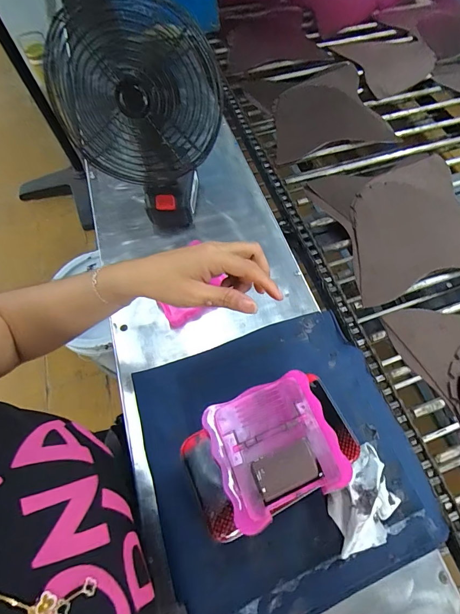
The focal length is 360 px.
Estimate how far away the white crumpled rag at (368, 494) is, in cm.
38.4
